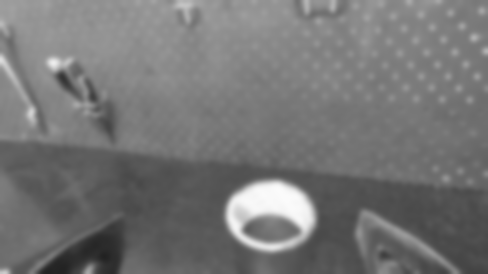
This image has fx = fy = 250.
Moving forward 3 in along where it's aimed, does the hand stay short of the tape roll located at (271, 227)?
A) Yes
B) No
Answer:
A
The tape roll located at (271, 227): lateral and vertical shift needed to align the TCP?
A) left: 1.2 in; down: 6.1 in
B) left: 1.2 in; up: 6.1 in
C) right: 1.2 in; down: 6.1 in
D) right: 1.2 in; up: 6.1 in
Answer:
C
